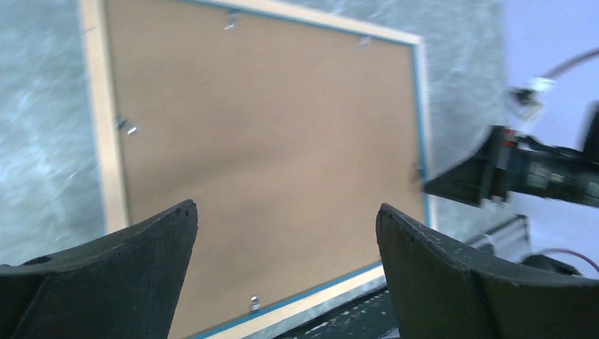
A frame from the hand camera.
Tell me how much farther the gripper must advance to line up with the metal clip at 234,14. (Unit: inches) Leave out the unit.
Answer: 10
side-to-side offset of the backing board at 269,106 from fingertips
(Unit: inches) Leave out the unit. Count right as positive.
Answer: -1
The backing board: how far in front of the fingers, along the direction the hand points? (Unit: inches) Leave out the unit.
Answer: 7
